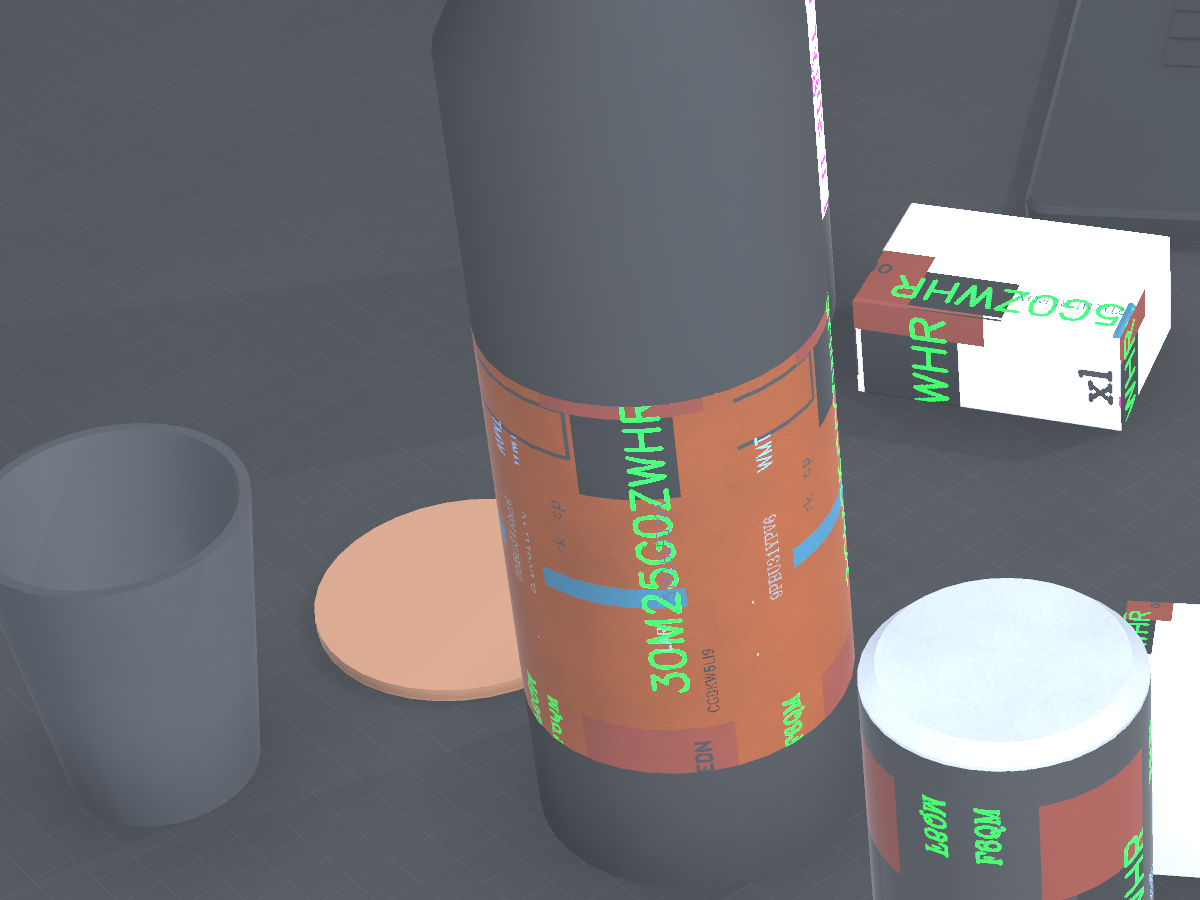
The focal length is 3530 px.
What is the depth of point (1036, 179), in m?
1.163
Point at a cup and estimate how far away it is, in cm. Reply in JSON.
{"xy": [144, 648], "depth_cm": 91.8}
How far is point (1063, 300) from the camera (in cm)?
106.3
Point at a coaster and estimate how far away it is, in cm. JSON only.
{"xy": [424, 606], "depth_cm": 102.5}
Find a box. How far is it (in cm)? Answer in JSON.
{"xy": [1013, 315], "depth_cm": 106.0}
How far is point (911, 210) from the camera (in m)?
1.112
